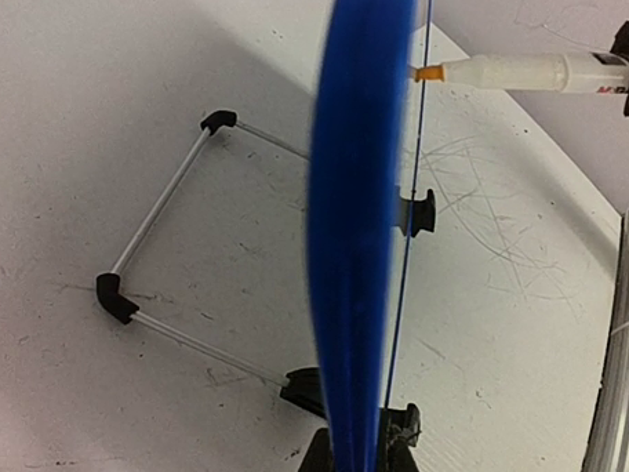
gripper-frame up/down to the white marker at (562, 73) (m) = 0.072 up
fingers to the white marker at (562, 73) forward along the gripper's pointing direction (m) = 0.039
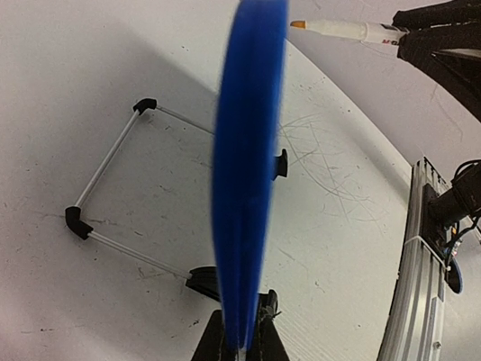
gripper-frame up/down to the marker at (363, 31) (m) = 0.088 up
fingers to the marker at (363, 31) forward along the gripper's pointing direction (m) = 0.077
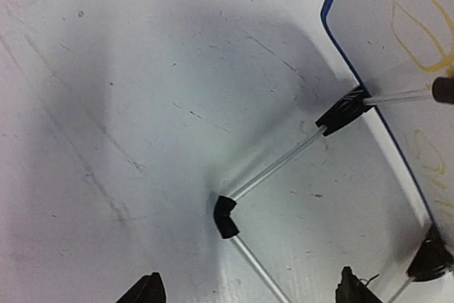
gripper-frame up/down to the whiteboard at (418, 10) (m) = 0.092 up
fingers to the whiteboard at (418, 10) forward along the gripper's pointing direction (m) = 0.055
